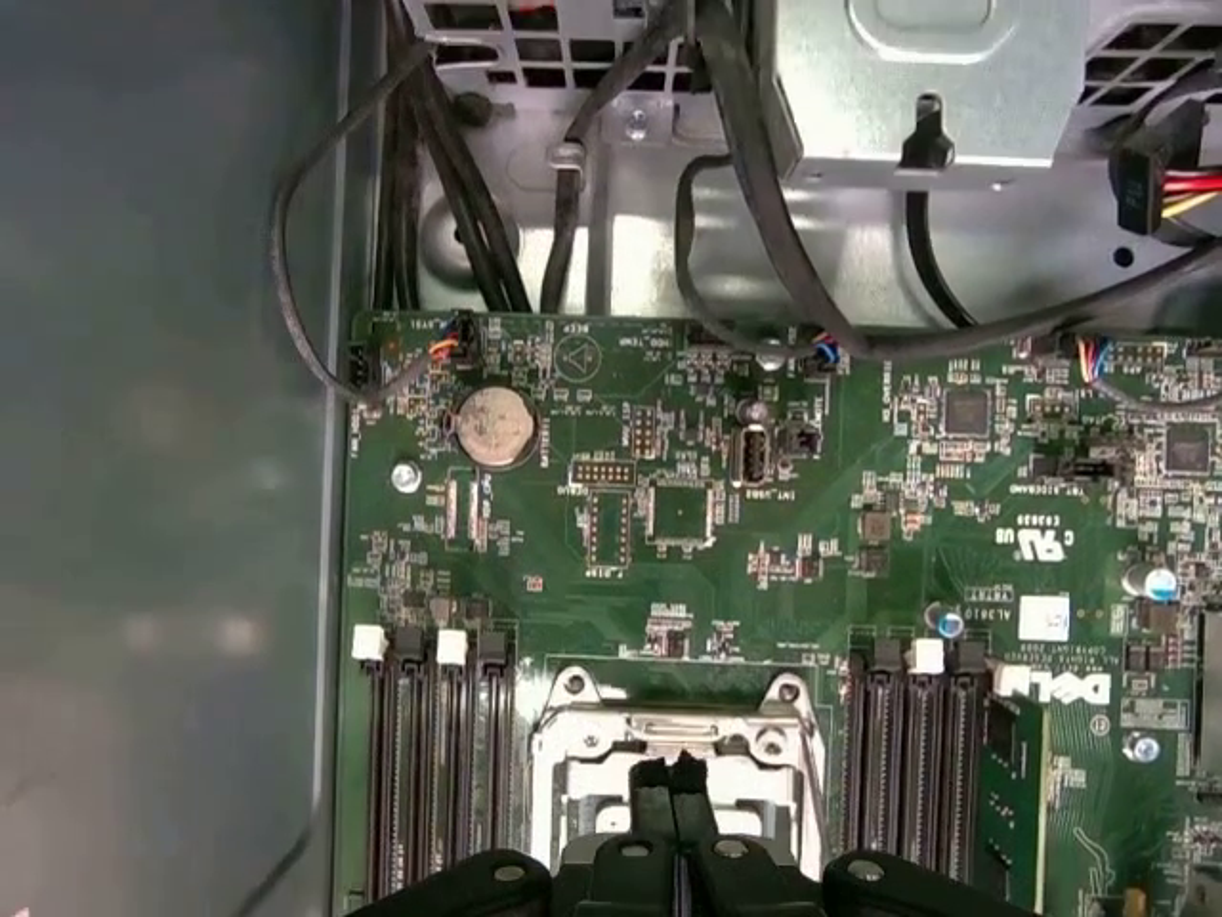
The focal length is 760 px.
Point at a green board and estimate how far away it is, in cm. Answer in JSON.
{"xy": [923, 486], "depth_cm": 19.7}
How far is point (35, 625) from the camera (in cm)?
9.8
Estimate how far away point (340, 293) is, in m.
0.195
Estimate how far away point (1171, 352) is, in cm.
19.6
